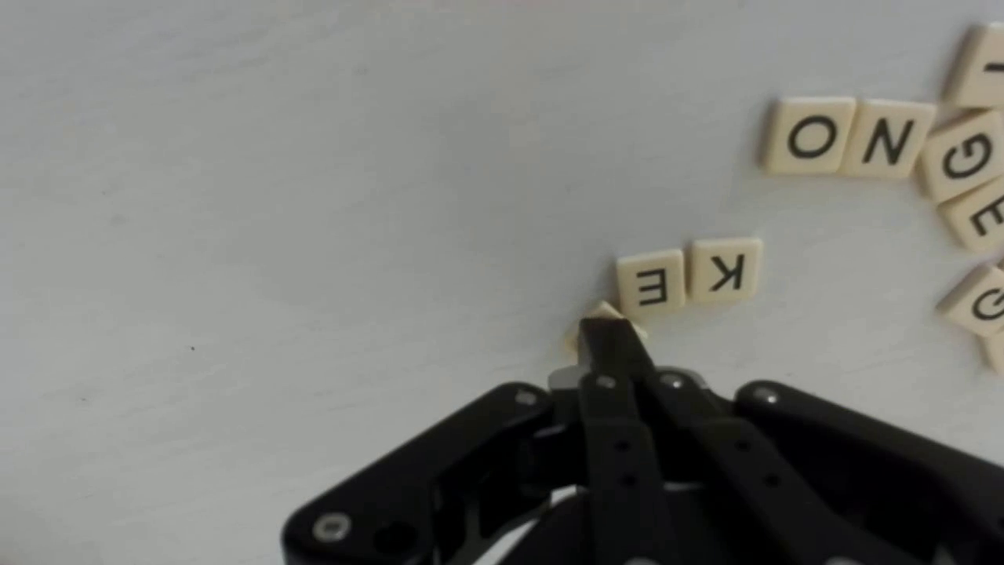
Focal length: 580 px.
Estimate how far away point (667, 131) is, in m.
0.147
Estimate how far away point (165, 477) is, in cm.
21.0
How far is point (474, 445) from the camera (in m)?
0.104
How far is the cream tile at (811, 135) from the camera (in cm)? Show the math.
True size ≈ 2.0 cm
Edge pixels: (769, 135), (848, 135)
Size in pixels = 848 - 769 = 79 px
Distance from the camera = focal length · true size / size in pixels = 580 · 2.0 / 79 = 14.7 cm
